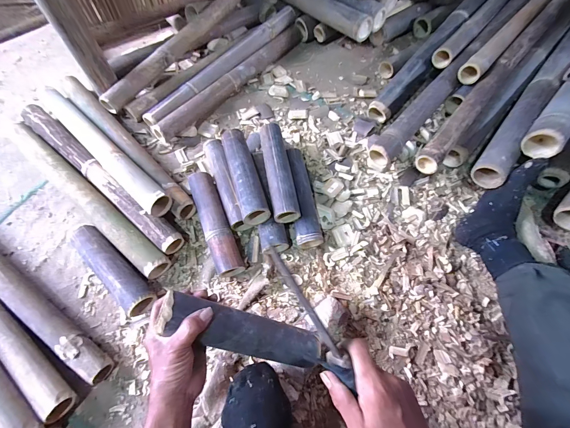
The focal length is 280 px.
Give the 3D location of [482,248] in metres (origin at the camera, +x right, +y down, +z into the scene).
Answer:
(0.435, 0.075, 0.613)

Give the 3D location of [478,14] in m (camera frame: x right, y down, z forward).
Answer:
(0.645, -0.664, 0.929)

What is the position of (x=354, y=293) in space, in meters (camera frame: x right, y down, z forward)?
(0.152, 0.175, 0.614)

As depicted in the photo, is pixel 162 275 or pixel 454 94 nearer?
pixel 162 275

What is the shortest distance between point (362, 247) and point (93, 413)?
0.62m

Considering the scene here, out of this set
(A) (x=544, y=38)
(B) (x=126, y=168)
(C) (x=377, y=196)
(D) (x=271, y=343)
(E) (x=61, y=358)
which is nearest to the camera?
(D) (x=271, y=343)

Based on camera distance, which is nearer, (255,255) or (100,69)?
(255,255)

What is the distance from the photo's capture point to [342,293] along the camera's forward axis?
0.61 m

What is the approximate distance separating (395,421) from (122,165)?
0.69 meters

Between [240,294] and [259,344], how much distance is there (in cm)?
20.0

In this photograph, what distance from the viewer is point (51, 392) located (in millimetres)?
465

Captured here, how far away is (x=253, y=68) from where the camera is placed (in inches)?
35.70

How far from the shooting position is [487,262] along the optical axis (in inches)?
23.75

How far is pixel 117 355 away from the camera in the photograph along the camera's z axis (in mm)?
552

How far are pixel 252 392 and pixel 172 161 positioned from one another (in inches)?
23.77

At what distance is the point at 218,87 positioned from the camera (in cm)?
82.3

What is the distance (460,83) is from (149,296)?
959 mm

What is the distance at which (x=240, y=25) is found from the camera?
3.305ft

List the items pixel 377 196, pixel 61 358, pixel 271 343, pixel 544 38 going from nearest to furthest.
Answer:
pixel 271 343 < pixel 61 358 < pixel 377 196 < pixel 544 38

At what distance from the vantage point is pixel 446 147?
65.1 cm

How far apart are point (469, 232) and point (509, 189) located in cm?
12.5

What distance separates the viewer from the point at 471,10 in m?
0.94

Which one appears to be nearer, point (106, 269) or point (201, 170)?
point (106, 269)
